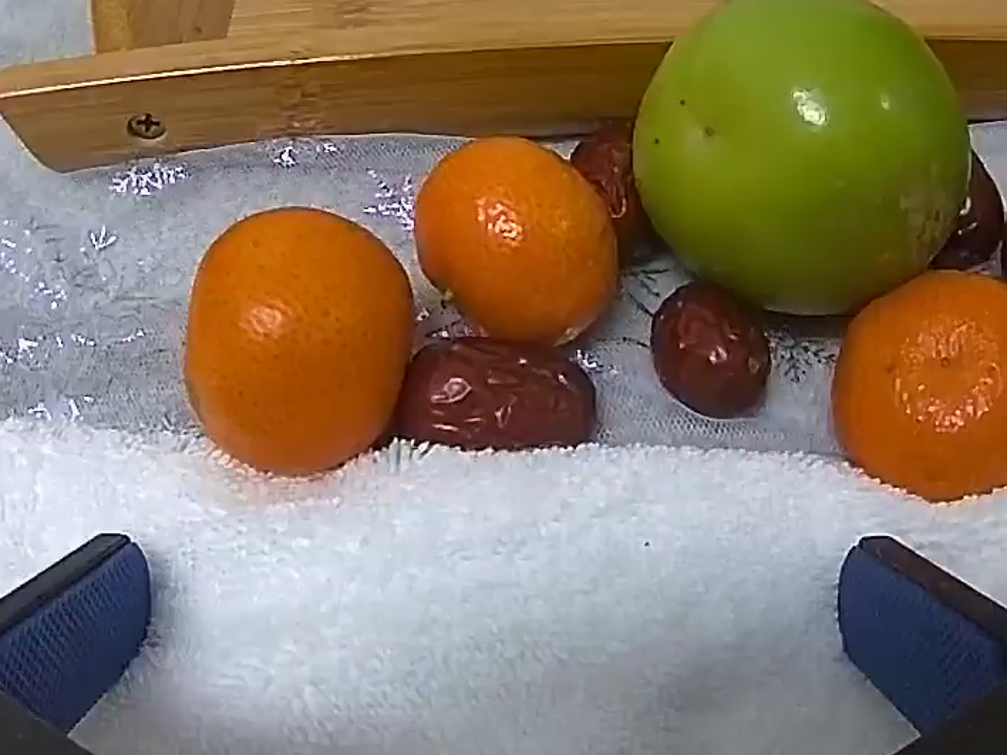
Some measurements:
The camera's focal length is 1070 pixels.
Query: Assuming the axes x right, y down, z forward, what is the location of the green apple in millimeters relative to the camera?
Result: (47, -23, 162)
